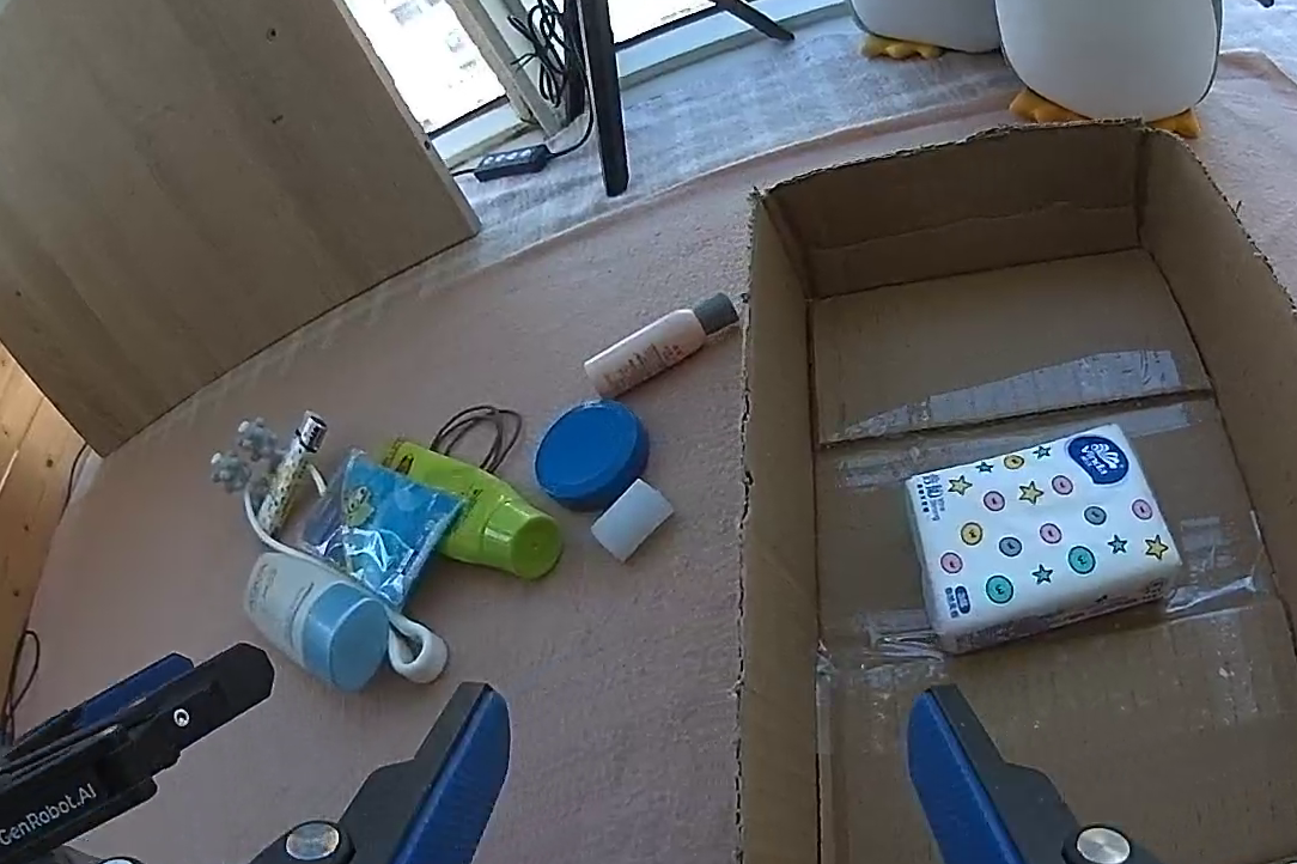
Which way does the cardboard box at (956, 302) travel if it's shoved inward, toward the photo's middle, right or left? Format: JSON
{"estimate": "left"}
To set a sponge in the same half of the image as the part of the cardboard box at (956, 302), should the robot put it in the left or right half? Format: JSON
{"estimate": "right"}
